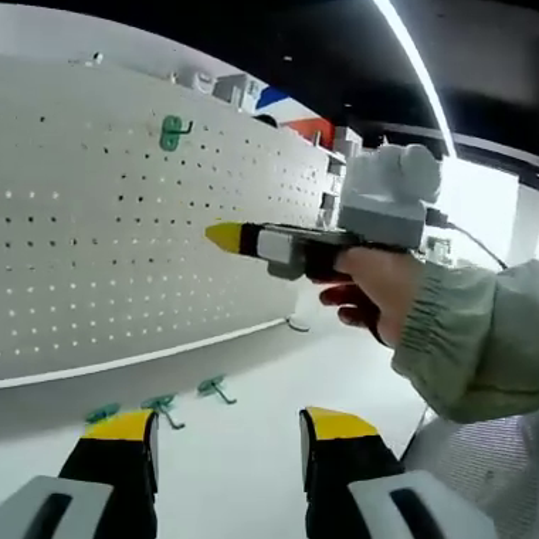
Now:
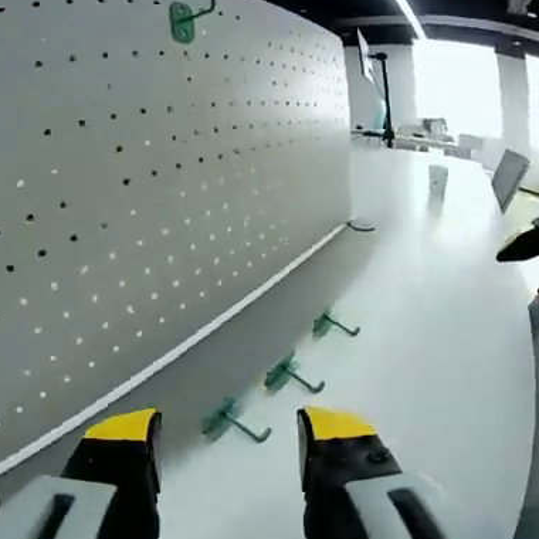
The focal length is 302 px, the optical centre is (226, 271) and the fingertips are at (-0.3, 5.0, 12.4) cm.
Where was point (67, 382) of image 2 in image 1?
[17, 353]
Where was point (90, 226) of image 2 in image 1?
[65, 262]
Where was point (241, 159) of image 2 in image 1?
[200, 250]
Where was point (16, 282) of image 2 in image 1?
[9, 278]
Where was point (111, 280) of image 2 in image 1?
[67, 301]
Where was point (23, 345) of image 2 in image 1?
[0, 317]
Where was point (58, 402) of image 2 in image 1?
[7, 363]
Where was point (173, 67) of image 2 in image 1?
[155, 169]
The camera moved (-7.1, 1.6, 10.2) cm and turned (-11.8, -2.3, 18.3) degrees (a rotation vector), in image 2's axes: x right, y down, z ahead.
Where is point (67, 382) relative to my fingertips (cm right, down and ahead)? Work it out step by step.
Same point in image 1: (17, 353)
Lens distortion: too large to triangulate
Depth by eye ≈ 21.0 cm
Right of the camera ≈ -13.1 cm
Down from the camera ≈ 9.0 cm
Offset = (right, down, depth) - fingertips = (-13.1, 9.0, 21.0) - (-0.3, 5.0, 12.4) = (-12.8, 4.0, 8.6) cm
Between the fingers? no
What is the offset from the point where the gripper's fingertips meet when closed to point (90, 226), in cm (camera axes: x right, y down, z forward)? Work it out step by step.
Same point in image 1: (65, 262)
Lens distortion: too large to triangulate
Depth by eye ≈ 19.9 cm
Right of the camera ≈ -9.8 cm
Down from the camera ≈ -3.3 cm
Offset = (right, down, depth) - fingertips = (-9.8, -3.3, 19.9) - (-0.3, 5.0, 12.4) = (-9.5, -8.3, 7.5) cm
Between the fingers? no
